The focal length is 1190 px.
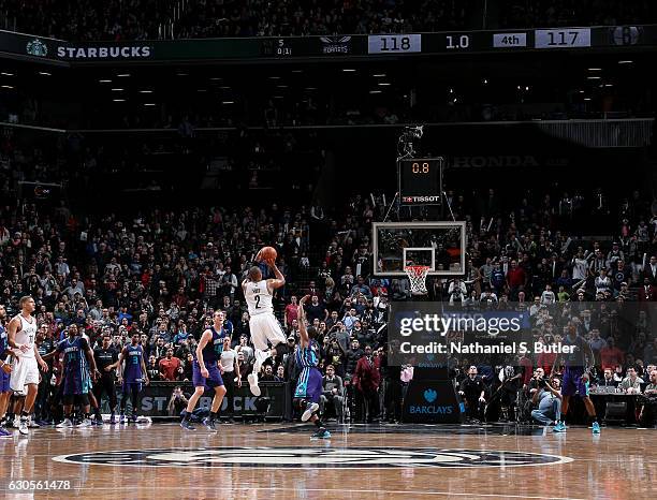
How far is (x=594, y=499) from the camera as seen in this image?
35.0 feet

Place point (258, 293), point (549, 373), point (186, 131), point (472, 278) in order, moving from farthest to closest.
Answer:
point (186, 131), point (472, 278), point (549, 373), point (258, 293)

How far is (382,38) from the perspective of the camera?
38.6 metres

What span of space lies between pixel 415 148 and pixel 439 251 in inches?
676

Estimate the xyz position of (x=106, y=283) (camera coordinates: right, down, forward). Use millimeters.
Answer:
(-6249, 953, 33531)

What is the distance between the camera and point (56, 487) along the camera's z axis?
11.4m

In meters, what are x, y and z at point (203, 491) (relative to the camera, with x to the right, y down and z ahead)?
(-1.16, 2.25, 11.06)

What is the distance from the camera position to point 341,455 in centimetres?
1555

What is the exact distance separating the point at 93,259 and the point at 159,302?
3.63 metres

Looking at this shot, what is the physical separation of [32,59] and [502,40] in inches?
605

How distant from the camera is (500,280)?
100ft

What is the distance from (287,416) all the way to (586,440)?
26.6 ft

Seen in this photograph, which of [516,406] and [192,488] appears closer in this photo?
[192,488]

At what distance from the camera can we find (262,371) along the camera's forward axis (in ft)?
86.1

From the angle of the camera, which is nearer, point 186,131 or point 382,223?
point 382,223

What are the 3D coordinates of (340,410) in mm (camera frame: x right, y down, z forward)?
(259, 3361, 24906)

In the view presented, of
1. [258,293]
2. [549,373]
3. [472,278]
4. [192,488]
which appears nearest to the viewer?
[192,488]

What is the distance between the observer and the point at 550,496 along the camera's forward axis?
10.8 metres

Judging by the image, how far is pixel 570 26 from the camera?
3781 cm

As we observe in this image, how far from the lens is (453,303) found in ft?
81.8

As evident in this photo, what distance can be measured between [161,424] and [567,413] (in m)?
8.44

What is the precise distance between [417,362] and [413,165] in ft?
13.5
